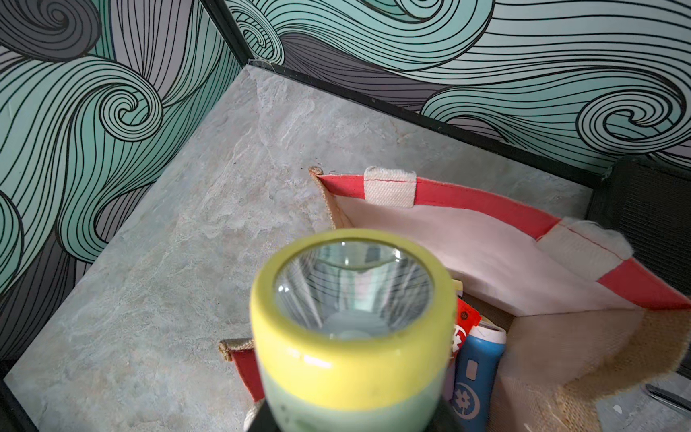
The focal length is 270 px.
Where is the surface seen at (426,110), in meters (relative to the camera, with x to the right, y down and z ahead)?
(0.150, -0.181, 0.501)

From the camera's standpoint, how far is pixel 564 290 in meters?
0.200

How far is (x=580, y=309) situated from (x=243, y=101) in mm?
619

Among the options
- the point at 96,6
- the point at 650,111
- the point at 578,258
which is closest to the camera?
the point at 578,258

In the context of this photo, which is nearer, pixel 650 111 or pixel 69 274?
pixel 650 111

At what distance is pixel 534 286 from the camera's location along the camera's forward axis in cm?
22.5

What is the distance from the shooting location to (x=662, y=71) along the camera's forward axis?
28.6 centimetres

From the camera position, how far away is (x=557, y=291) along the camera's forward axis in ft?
0.680

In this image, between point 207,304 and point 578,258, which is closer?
point 578,258

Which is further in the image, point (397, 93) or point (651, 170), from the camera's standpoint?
point (397, 93)

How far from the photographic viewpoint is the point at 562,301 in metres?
0.212

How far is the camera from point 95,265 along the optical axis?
1.643 ft

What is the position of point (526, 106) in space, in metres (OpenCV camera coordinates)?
(0.266, -0.150, 0.398)

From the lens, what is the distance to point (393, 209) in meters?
0.217

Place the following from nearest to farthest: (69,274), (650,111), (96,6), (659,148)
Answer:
(650,111) → (659,148) → (96,6) → (69,274)

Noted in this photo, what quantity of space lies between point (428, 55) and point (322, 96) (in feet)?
0.717

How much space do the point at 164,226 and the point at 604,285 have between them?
0.598m

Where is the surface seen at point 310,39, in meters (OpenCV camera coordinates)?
(-0.065, -0.306, 0.510)

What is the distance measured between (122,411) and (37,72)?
18.80 inches

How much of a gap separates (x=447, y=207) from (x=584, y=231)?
8.0 centimetres

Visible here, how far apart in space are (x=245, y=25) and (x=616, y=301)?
0.702m

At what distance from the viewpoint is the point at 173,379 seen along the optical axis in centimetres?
40.1

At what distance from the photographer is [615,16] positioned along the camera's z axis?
0.896ft
